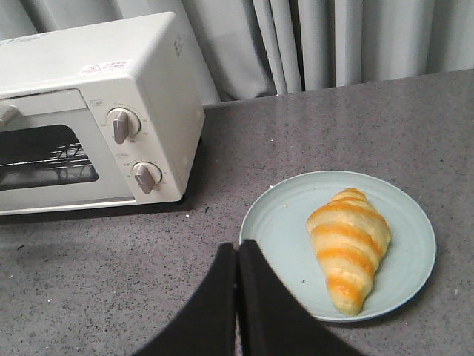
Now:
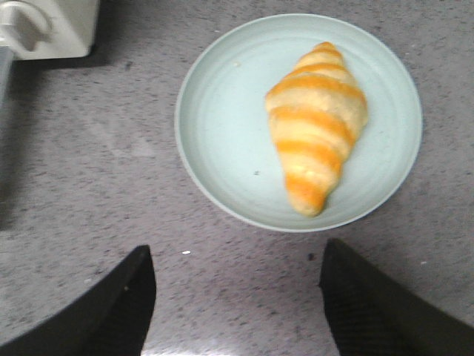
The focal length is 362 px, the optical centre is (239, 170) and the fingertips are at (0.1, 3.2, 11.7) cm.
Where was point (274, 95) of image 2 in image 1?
[312, 218]
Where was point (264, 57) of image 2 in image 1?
[306, 200]
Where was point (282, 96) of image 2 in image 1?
[318, 217]
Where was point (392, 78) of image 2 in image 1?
[408, 210]
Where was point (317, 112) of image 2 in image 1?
[345, 226]
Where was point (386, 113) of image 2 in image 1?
[408, 236]
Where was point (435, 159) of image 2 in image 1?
[460, 271]
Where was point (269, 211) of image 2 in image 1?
[315, 311]
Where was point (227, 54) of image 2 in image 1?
[278, 198]
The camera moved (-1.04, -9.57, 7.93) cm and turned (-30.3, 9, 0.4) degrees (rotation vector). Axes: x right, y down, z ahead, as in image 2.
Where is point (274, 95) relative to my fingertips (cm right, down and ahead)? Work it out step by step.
In image 1: (312, 218)
Lens distortion: small
Corrected for the turn = (312, 218) rotated by (30.3, -9, -0.4) degrees = (256, 18)
Disparity in y = 18 - 95 = -77 px
Pixels from centre = 18 - 170 = -152 px
Depth = (focal length * move down - pixels from centre * move ahead) / disparity = (362 * (-9.57) - (-152) * 7.93) / (-77) = (-3464.34 - (-1205.36)) / (-77) = -2258.98 / (-77) = 29.3 cm
Right of the camera = (x - centre x) * depth / focal length = (274 - 239) * 29.3 / 362 = 2.8 cm
Down from the camera = (y - centre y) * depth / focal length = (95 - 170) * 29.3 / 362 = -6.1 cm
Offset = (right, down, depth) - fingertips = (2.8, -6.1, 29.3) - (0.1, 3.2, 11.7) = (2.7, -9.3, 17.6) cm
Would the fingertips close on that exact spot? no
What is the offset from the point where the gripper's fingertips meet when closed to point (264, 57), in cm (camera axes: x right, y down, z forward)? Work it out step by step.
In image 1: (306, 200)
Lens distortion: small
Corrected for the turn = (306, 200) rotated by (30.3, -9, -0.4) degrees = (250, -3)
Disparity in y = -3 - 57 = -60 px
Pixels from centre = -3 - 170 = -173 px
Depth = (focal length * move down - pixels from centre * move ahead) / disparity = (362 * (-9.57) - (-173) * 7.93) / (-60) = (-3464.34 - (-1371.89)) / (-60) = -2092.45 / (-60) = 34.9 cm
Right of the camera = (x - centre x) * depth / focal length = (264 - 239) * 34.9 / 362 = 2.4 cm
Down from the camera = (y - centre y) * depth / focal length = (57 - 170) * 34.9 / 362 = -10.9 cm
Offset = (right, down, depth) - fingertips = (2.4, -10.9, 34.9) - (0.1, 3.2, 11.7) = (2.3, -14.1, 23.2) cm
Would the fingertips close on that exact spot? no
